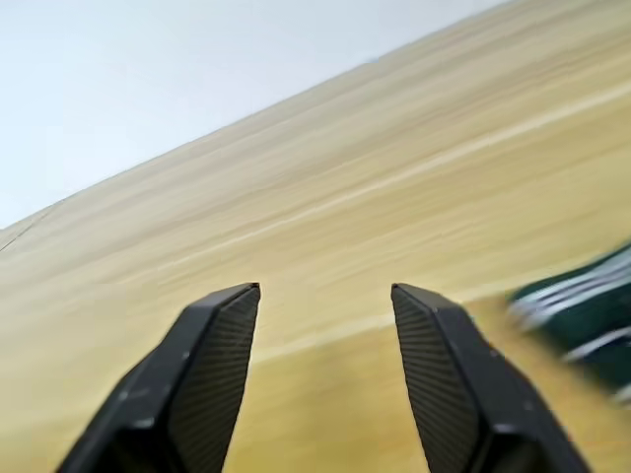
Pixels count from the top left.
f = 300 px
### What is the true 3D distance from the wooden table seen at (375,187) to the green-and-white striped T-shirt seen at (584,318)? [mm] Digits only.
154

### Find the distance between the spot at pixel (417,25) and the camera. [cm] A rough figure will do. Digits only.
48

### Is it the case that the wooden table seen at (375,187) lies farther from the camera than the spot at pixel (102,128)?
no

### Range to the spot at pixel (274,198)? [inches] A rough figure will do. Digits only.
11

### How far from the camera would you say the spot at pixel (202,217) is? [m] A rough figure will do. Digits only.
0.31

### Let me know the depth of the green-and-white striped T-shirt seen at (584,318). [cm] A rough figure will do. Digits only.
12

